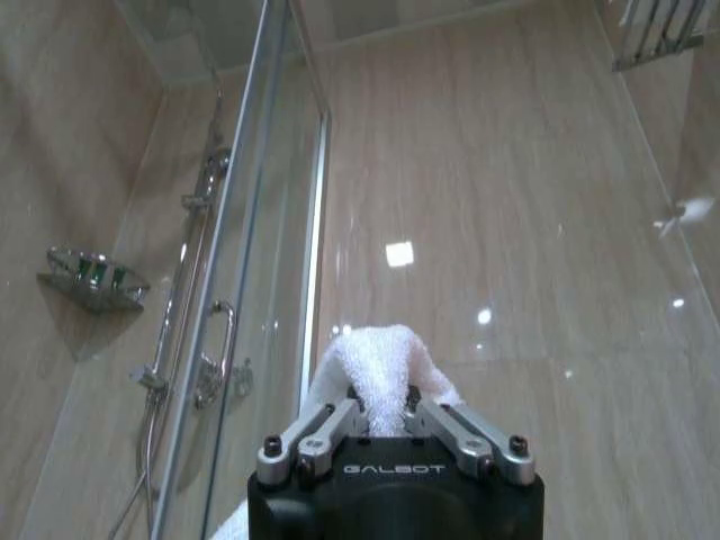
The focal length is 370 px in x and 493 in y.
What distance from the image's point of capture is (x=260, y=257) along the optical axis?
0.87 m

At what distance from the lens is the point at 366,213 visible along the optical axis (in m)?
1.28

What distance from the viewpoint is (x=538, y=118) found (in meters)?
1.29

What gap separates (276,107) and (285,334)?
1.649ft

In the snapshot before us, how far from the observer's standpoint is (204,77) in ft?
5.75

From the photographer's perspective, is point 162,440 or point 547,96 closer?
point 162,440

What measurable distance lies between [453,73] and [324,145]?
0.56m

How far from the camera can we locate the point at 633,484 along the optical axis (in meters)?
0.83

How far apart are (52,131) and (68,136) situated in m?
0.05

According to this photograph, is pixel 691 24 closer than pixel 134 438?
Yes

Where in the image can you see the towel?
(377, 377)

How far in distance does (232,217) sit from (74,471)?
85.4 centimetres

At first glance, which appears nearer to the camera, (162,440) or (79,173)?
(162,440)

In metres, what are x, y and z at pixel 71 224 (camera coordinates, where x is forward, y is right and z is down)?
(1.270, -1.028, -0.131)

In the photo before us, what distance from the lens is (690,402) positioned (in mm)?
866

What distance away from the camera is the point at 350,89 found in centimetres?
155.5

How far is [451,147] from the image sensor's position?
1314mm

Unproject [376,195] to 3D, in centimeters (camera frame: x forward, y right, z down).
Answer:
(129.8, 4.3, -21.2)
